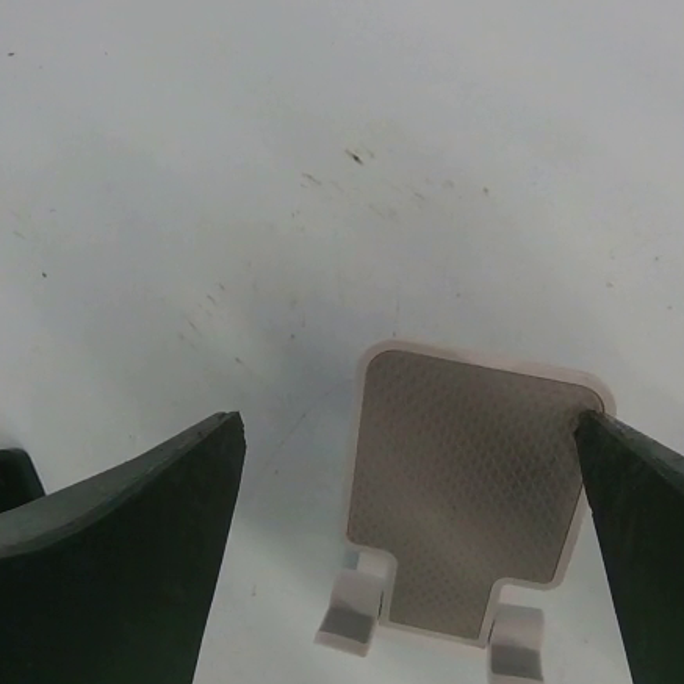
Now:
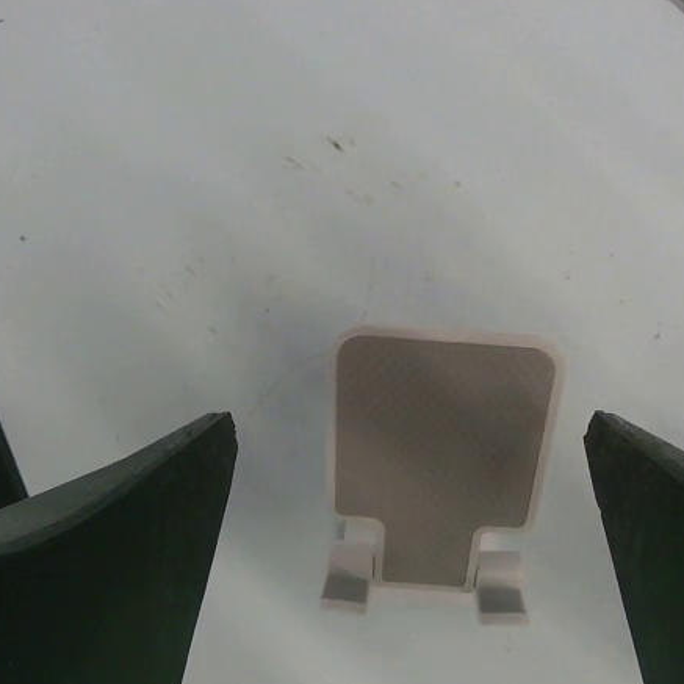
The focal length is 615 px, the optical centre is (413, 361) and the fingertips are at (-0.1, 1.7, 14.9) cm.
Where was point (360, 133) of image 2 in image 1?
[381, 143]
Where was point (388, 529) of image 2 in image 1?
[401, 565]
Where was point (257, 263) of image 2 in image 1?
[280, 288]
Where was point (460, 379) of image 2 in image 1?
[492, 407]
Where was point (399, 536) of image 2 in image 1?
[412, 574]
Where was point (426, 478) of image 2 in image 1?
[444, 520]
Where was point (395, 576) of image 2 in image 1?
[403, 618]
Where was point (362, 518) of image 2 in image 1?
[374, 550]
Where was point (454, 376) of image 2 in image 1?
[485, 403]
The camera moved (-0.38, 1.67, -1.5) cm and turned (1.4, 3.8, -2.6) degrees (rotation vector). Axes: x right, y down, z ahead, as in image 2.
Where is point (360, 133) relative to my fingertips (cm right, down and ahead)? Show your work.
In image 1: (381, 143)
Lens distortion: small
Without the rotation = (381, 143) rotated by (-1.4, -3.8, 2.6) degrees = (350, 157)
Disparity in y = 157 - 133 = 24 px
Pixels from centre = 157 - 361 = -204 px
Depth = (focal length * move down - pixels from centre * move ahead) / disparity = (615 * 1.67 - (-204) * (-1.5)) / 24 = (1027.05 - 306) / 24 = 721.05 / 24 = 30.0 cm
Right of the camera = (x - centre x) * depth / focal length = (360 - 413) * 30.0 / 615 = -2.6 cm
Down from the camera = (y - centre y) * depth / focal length = (133 - 361) * 30.0 / 615 = -11.1 cm
From the fingertips = (right, down, depth) - fingertips = (-2.6, -11.1, 30.0) - (-0.1, 1.7, 14.9) = (-2.5, -12.8, 15.1) cm
Between the fingers? no
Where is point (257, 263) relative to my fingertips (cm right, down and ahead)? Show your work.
In image 1: (280, 288)
Lens distortion: small
Without the rotation = (280, 288) rotated by (-1.4, -3.8, 2.6) degrees = (240, 295)
Disparity in y = 295 - 263 = 32 px
Pixels from centre = 295 - 361 = -66 px
Depth = (focal length * move down - pixels from centre * move ahead) / disparity = (615 * 1.67 - (-66) * (-1.5)) / 32 = (1027.05 - 99) / 32 = 928.05 / 32 = 29.0 cm
Right of the camera = (x - centre x) * depth / focal length = (257 - 413) * 29.0 / 615 = -7.4 cm
Down from the camera = (y - centre y) * depth / focal length = (263 - 361) * 29.0 / 615 = -4.6 cm
From the fingertips = (right, down, depth) - fingertips = (-7.4, -4.6, 29.0) - (-0.1, 1.7, 14.9) = (-7.3, -6.3, 14.1) cm
Between the fingers? no
